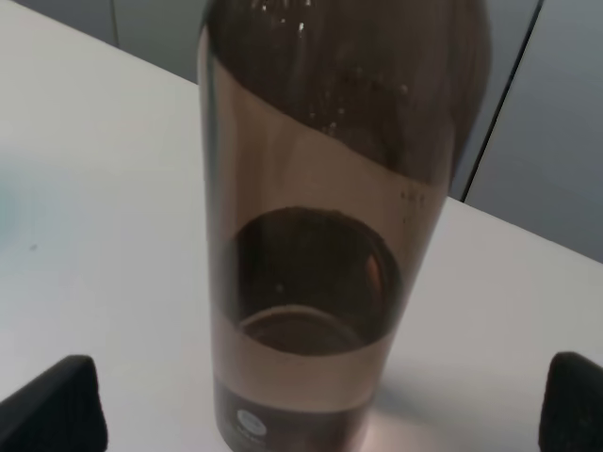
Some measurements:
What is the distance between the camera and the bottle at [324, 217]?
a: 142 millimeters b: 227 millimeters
a
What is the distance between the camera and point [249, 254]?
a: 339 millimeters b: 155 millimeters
b
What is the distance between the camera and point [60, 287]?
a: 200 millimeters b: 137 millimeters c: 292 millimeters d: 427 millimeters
c
